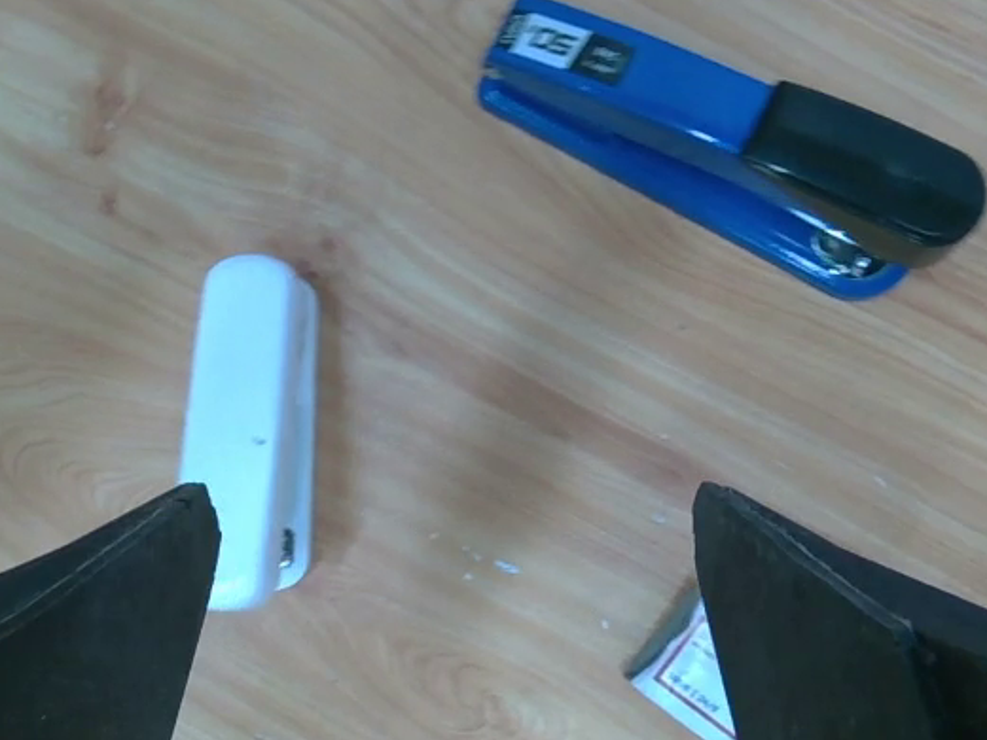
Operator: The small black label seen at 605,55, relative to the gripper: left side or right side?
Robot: Right.
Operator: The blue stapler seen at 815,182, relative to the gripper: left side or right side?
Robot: Right.
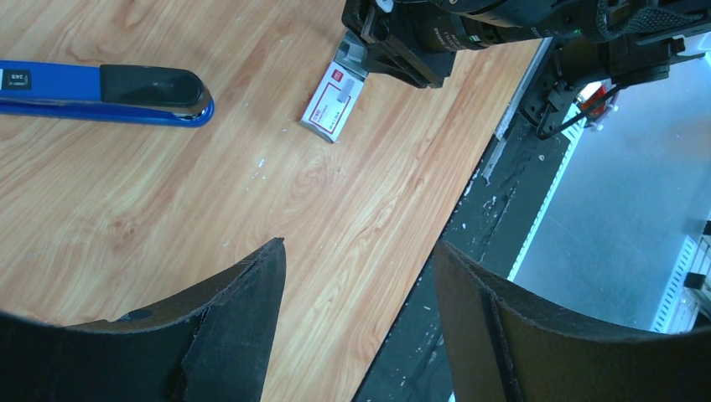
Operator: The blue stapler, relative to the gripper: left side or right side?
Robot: Left.
